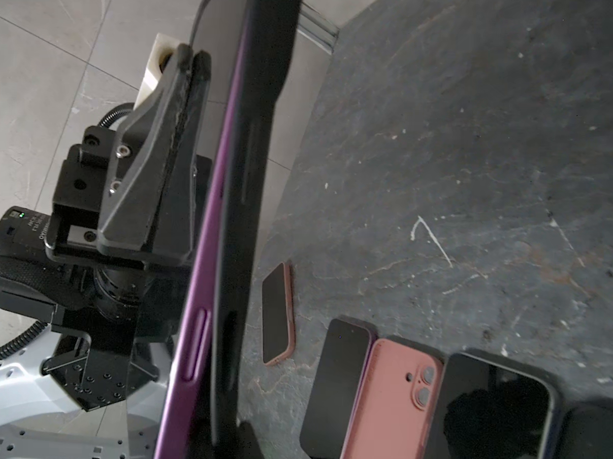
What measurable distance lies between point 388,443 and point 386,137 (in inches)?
13.36

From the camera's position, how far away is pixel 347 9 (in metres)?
0.733

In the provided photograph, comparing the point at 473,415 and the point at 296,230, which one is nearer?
the point at 473,415

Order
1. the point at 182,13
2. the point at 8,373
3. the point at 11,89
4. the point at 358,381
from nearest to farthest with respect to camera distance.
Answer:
1. the point at 8,373
2. the point at 358,381
3. the point at 11,89
4. the point at 182,13

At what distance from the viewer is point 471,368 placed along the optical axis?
0.290 meters

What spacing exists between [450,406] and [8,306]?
0.334 meters

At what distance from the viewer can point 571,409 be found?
0.805 feet

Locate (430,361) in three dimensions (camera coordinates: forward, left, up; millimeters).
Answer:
(319, -99, -106)

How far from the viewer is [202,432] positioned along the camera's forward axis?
0.248 ft

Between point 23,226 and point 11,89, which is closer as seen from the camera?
point 23,226

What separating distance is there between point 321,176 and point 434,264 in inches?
11.07

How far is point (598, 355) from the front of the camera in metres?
0.251

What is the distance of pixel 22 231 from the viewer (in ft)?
0.601

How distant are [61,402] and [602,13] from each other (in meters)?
0.512

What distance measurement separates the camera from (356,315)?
41.8 cm

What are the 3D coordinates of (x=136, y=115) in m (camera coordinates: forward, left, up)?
(0.148, 0.080, 0.051)

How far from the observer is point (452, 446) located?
281mm

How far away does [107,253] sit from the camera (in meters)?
0.140

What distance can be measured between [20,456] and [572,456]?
45.8cm

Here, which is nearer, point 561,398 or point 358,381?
point 561,398

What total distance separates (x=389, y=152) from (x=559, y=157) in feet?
0.620

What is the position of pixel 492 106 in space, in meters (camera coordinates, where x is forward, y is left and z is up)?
(0.379, -0.167, 0.108)

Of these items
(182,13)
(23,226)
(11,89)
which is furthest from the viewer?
(182,13)
